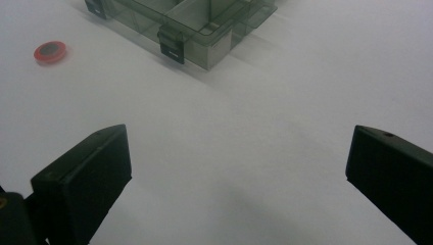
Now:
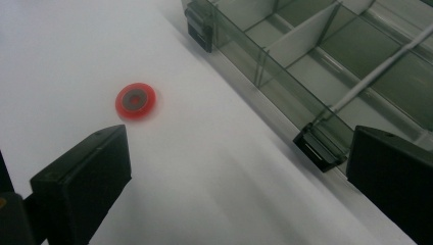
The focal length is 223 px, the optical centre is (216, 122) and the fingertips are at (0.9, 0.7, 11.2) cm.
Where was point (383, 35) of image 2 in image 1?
out of view
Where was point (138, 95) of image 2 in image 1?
[52, 47]
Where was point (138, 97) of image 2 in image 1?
[52, 48]
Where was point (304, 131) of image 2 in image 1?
[157, 34]
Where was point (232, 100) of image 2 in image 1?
[123, 43]
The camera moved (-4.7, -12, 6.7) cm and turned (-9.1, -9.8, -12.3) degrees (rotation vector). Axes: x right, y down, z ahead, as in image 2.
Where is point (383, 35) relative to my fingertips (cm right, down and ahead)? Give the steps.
In image 1: out of view, so can't triangulate
Depth ≈ 12.8 cm
Right of the camera ≈ 9.7 cm
Down from the camera ≈ -5.1 cm
Offset = (right, down, depth) - fingertips = (9.7, -5.1, 12.8) - (0.9, 0.7, 11.2) = (8.8, -5.8, 1.6) cm
Is that point where the fingertips would close? no
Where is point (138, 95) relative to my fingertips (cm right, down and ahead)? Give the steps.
In image 1: (52, 47)
Lens distortion: small
Corrected for the turn = (52, 47) rotated by (9.1, 9.8, 12.3) degrees = (117, -14)
Parallax in y = -14 - 95 = -109 px
Pixels from centre = -14 - 122 = -136 px
Depth = (focal length * move down - pixels from centre * move ahead) / parallax = (223 * (-12) - (-136) * 6.7) / (-109) = (-2676 - (-911.2)) / (-109) = -1764.8 / (-109) = 16.2 cm
Right of the camera = (x - centre x) * depth / focal length = (138 - 216) * 16.2 / 223 = -5.7 cm
Down from the camera = (y - centre y) * depth / focal length = (95 - 122) * 16.2 / 223 = -2.0 cm
Offset = (right, down, depth) - fingertips = (-5.7, -2.0, 16.2) - (0.9, 0.7, 11.2) = (-6.6, -2.7, 5.0) cm
Is that point where the fingertips would close? no
